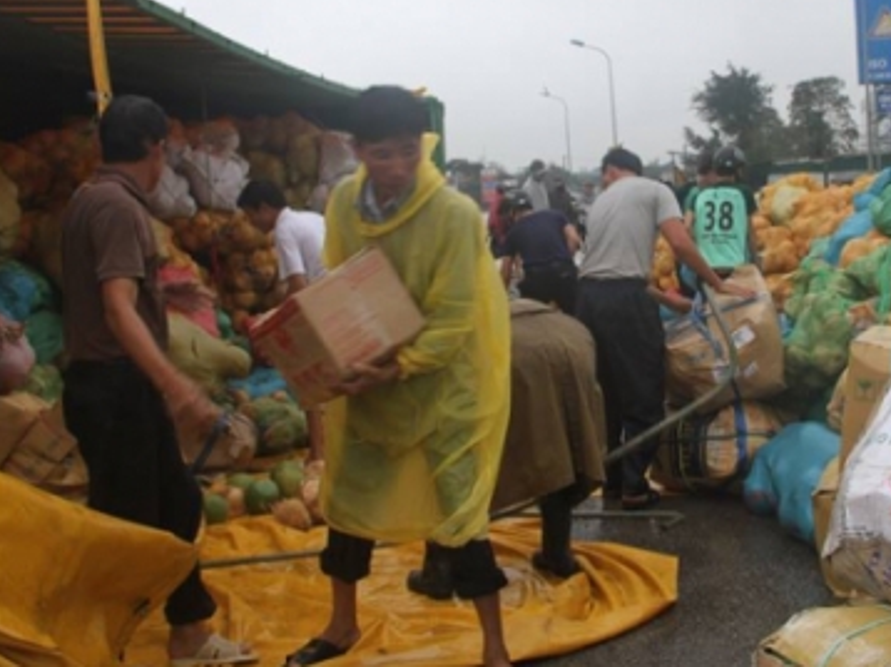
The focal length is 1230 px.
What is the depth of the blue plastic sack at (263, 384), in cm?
713.3
